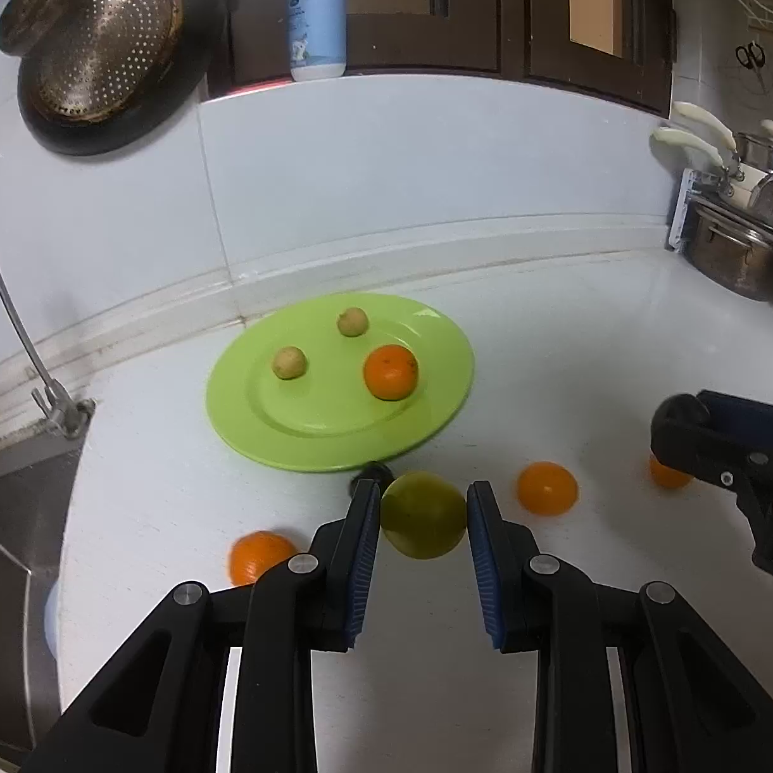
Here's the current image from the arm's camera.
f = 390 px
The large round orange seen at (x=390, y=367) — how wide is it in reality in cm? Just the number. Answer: 3.9
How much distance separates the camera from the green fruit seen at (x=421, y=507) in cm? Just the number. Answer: 11.3
